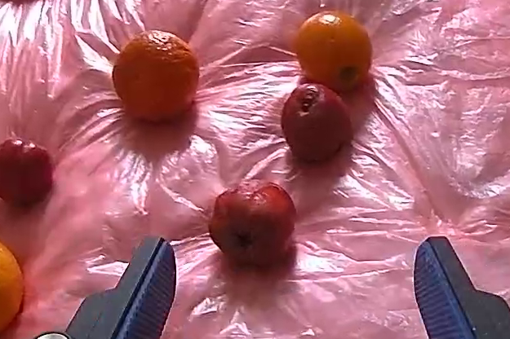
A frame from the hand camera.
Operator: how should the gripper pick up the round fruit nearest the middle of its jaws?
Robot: close the jaws slowly around its sides and squeeze only lightly so it doesn't bruise.
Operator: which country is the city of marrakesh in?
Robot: morocco
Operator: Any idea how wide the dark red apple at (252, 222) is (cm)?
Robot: 3.3 centimeters
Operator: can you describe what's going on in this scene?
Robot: several round red and orange fruits are spread out on a shiny, wrinkled pink plastic sheet. two dark gripper fingers with blue inner pads reach in from the bottom, held open on either side of a red fruit.
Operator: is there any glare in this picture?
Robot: yes, there are bright shiny reflections across the wrinkles of the surface.
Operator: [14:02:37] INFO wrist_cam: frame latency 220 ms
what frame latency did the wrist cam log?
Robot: it logged a frame latency of 220 ms.
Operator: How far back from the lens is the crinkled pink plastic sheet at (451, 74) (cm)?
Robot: 24.8 centimeters
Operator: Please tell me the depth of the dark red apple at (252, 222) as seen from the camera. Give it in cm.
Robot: 18.5 centimeters
